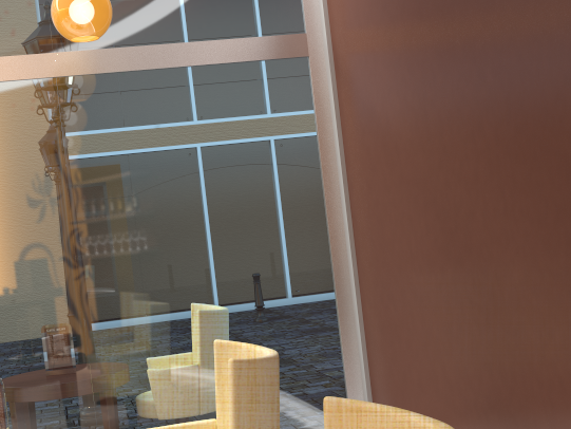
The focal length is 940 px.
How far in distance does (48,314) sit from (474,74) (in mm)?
2853

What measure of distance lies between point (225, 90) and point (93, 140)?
853mm

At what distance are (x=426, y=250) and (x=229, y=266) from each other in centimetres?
144

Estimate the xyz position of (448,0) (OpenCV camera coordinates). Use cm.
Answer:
(69, -91, 408)

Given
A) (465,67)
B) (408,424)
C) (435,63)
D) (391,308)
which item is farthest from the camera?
(391,308)

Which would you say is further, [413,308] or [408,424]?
[413,308]

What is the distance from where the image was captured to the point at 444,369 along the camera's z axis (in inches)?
180

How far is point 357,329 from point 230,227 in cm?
100

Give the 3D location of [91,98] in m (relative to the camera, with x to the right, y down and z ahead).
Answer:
(-1.15, -0.68, 5.49)

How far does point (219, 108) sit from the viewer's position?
5.67 meters

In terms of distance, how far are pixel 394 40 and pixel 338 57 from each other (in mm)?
930

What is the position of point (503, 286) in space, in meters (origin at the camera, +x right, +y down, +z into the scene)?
(0.88, 0.29, 3.82)

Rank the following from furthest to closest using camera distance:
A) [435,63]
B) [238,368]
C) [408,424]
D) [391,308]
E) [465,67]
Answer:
[391,308]
[435,63]
[465,67]
[238,368]
[408,424]

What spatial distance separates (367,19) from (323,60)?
75 centimetres

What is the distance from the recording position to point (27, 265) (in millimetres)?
5357

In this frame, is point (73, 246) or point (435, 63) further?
point (73, 246)

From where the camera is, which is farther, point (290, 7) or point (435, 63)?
point (290, 7)

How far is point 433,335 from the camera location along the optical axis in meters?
4.68

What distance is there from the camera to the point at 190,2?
5.65 m

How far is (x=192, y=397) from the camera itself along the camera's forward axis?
5556 millimetres

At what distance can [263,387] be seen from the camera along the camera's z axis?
138 inches

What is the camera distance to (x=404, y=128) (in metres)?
4.76

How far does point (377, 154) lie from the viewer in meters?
5.20
